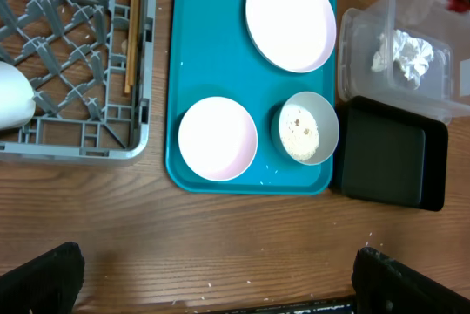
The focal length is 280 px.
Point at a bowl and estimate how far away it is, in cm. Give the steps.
Position in the image: (217, 133)
Edges: (218, 97), (218, 180)
Size in pixels = 180 - 97 = 83 px
True size ≈ 12.1 cm
Distance from the camera = focal length * true size / size in pixels = 280 * 12.1 / 83 = 40.8 cm
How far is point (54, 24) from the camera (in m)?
0.355
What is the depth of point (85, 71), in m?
0.389
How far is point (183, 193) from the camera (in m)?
0.433
